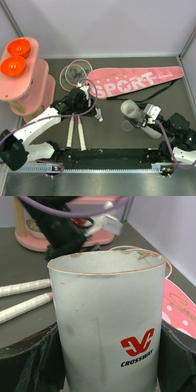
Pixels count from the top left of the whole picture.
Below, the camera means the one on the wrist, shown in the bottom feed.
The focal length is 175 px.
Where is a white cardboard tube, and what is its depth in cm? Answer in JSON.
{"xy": [108, 324], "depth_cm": 7.7}
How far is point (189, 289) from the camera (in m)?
0.70
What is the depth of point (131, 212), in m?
0.96
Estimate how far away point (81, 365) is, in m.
0.09
